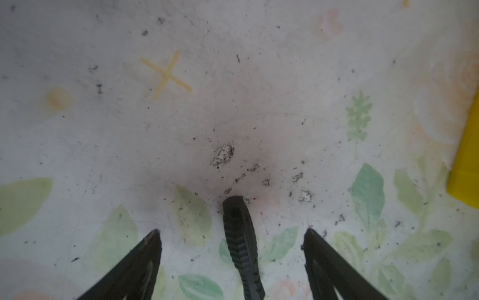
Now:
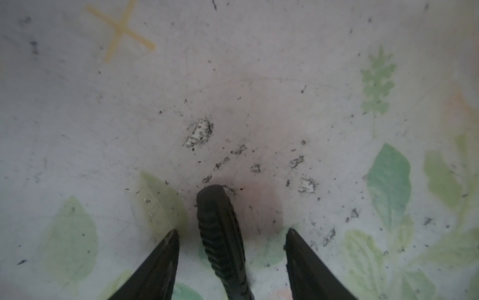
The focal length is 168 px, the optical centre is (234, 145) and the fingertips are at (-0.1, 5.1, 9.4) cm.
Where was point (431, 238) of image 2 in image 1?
[401, 237]
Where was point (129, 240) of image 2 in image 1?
[164, 240]
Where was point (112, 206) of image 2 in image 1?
[152, 212]
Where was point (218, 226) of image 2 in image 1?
[240, 228]
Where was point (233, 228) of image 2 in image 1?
[250, 230]
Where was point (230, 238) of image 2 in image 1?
[248, 238]
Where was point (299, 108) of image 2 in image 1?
[299, 136]
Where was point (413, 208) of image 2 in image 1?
[386, 213]
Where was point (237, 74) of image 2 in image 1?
[253, 110]
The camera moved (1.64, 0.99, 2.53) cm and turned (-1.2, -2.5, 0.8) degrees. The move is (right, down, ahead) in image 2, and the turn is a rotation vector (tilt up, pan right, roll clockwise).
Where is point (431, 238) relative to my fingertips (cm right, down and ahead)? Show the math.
Match in image 1: (401, 237)
Lens distortion: small
Corrected for the turn = (401, 237) rotated by (1.2, 2.5, -0.8) degrees = (416, 234)
Disparity in x = 416 - 431 = -15 px
Pixels from centre = 416 - 234 = 182 px
Depth = (focal length * move right - pixels from centre * move ahead) / disparity = (168 * 1.64 - 182 * 2.53) / (-15) = (275.52 - 460.46) / (-15) = -184.94 / (-15) = 12.3 cm
Right of the camera ≈ 14.5 cm
Down from the camera ≈ 6.4 cm
From the fingertips = (right, down, depth) - fingertips = (14.5, 6.4, 12.3) - (-0.1, 5.1, 9.4) = (14.6, 1.3, 2.9) cm
Between the fingers? no
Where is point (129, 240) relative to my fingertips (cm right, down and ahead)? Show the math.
Match in image 1: (164, 240)
Lens distortion: small
Corrected for the turn = (164, 240) rotated by (1.2, 2.5, -0.8) degrees = (174, 235)
Disparity in x = 174 - 129 = 45 px
Pixels from centre = 174 - 234 = -60 px
Depth = (focal length * move right - pixels from centre * move ahead) / disparity = (168 * 1.64 - (-60) * 2.53) / 45 = (275.52 - (-151.8)) / 45 = 427.32 / 45 = 9.5 cm
Right of the camera ≈ -5.9 cm
Down from the camera ≈ 5.0 cm
From the fingertips = (right, down, depth) - fingertips = (-5.9, 5.0, 9.5) - (-0.1, 5.1, 9.4) = (-5.8, -0.1, 0.1) cm
Between the fingers? no
